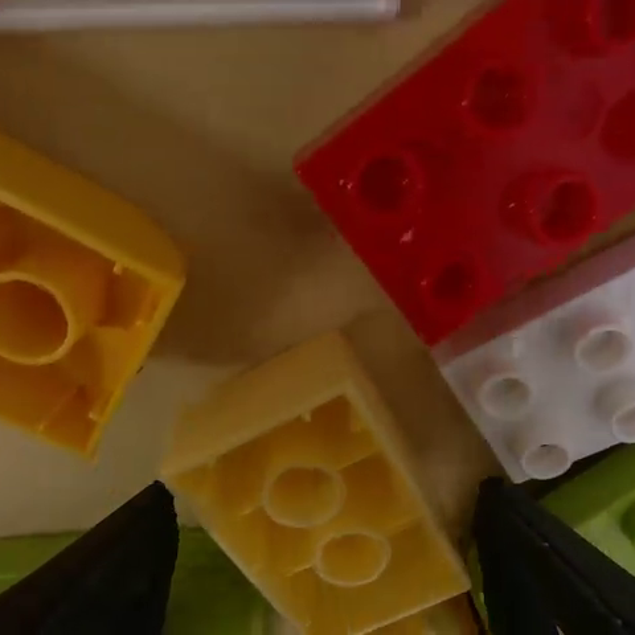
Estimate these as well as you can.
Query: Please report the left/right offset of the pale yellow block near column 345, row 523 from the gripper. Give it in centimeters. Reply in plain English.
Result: Lining my fingers up with the pale yellow block near column 345, row 523 takes a sideways move of 0.3 cm right.
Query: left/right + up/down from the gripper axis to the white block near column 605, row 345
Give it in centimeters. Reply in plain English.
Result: To center the white block near column 605, row 345 on the tool axis, the gripper moves 4.6 cm right and 3.1 cm up.
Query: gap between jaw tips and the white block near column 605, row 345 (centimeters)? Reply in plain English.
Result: The gap between the jaw tips and the white block near column 605, row 345 is about 5.6 cm.
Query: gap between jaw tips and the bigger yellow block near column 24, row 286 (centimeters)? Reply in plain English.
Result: Straight-line range from the fingertips to the bigger yellow block near column 24, row 286: 6.2 cm.
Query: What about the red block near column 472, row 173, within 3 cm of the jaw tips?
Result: no
